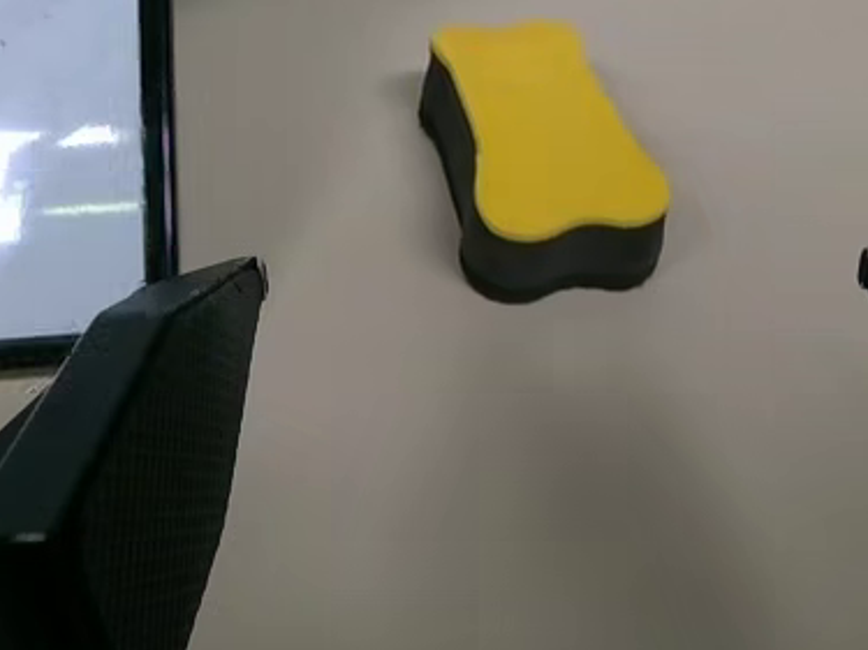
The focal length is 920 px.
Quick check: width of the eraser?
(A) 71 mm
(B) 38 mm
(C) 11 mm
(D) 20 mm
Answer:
(B)
